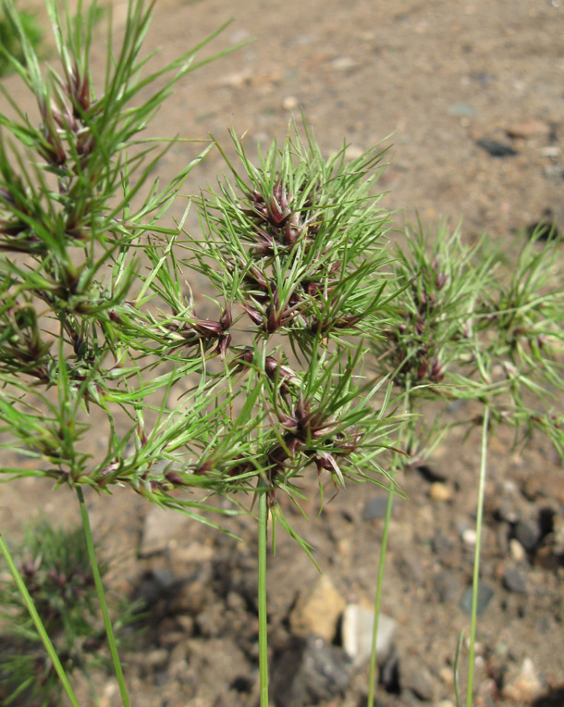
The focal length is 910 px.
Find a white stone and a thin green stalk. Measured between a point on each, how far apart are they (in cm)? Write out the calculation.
White stone: at (364, 633), depth ≈ 37.7 cm
Thin green stalk: at (477, 556), depth ≈ 27.8 cm
Offset across the image ≈ 6.0 cm
Depth offset = 37.7 - 27.8 = 9.9 cm
Total distance = sqrt(offset across the image^2 + depth offset^2) = sqrt(6.0^2 + 9.9^2) = 11.6 cm
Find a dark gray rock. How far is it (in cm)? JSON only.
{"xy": [496, 148], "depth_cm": 58.5}
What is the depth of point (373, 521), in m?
0.420
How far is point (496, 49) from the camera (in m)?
0.689
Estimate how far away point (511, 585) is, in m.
0.386
